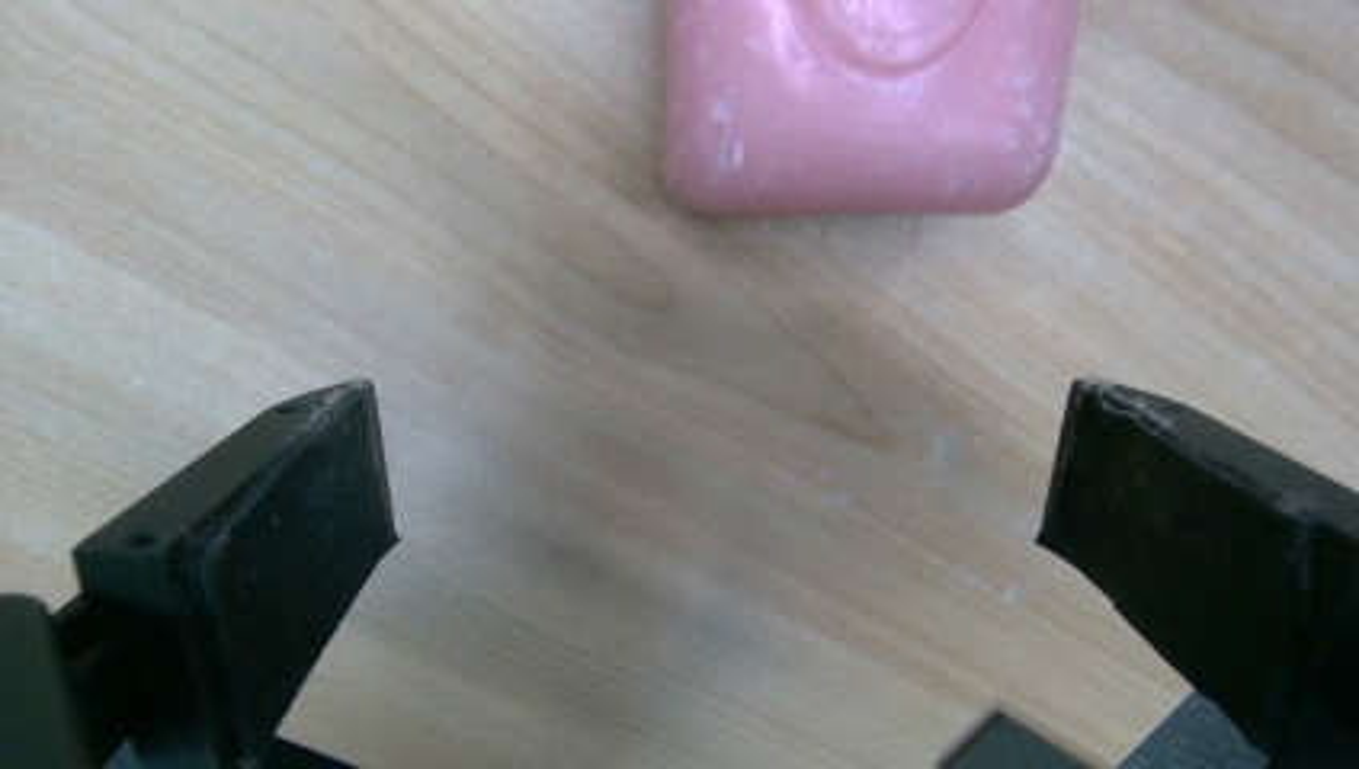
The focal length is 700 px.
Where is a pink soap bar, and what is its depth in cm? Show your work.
Pixel: (857, 104)
Edges: (668, 107), (1062, 107)
Size in the image = 1062 − 668 = 394 px
Actual size ≈ 4.8 cm
Distance from the camera = focal length × actual size ÷ size in the image = 700 × 4.8 ÷ 394 = 8.5 cm
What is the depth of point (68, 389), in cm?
12.0
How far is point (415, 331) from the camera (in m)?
0.118
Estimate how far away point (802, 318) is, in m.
0.119
